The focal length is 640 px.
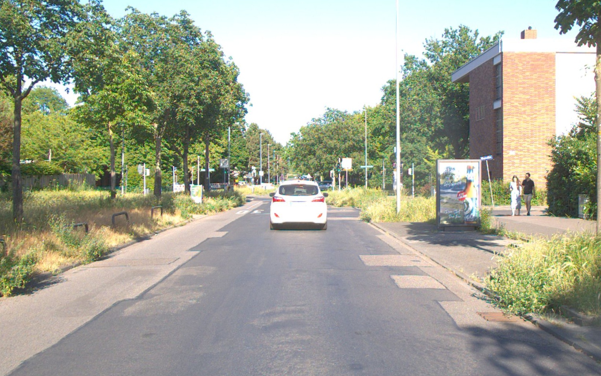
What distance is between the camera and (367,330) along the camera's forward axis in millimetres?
6690

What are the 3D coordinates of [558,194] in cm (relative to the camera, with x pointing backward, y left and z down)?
(-2333, -959, 24)

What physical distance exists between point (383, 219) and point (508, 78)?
72.8 feet

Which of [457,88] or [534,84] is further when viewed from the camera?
[457,88]

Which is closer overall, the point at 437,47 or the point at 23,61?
the point at 23,61

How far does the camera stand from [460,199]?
60.5 ft

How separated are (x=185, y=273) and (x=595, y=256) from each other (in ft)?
21.1

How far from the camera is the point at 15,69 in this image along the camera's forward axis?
1598cm

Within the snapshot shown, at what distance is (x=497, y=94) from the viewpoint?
1710 inches

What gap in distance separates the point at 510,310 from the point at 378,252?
20.5ft

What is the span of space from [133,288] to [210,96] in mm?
23128

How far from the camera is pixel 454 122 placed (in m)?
56.4

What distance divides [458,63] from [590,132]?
124 ft

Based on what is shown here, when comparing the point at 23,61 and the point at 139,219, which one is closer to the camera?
the point at 23,61

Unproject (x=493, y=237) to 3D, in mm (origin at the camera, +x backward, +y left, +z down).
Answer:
(-15914, -4864, 1194)

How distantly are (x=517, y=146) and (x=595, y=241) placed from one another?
35081 mm

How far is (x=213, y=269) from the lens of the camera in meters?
11.1

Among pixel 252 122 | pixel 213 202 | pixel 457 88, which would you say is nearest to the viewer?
pixel 213 202

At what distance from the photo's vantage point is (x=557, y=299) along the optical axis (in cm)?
757

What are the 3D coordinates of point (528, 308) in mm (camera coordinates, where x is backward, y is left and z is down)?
(-7613, -2759, 1390)

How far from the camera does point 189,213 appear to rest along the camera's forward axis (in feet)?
84.5

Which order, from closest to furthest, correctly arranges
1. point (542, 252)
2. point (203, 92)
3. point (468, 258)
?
point (542, 252) → point (468, 258) → point (203, 92)

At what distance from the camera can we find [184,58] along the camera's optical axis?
101 feet
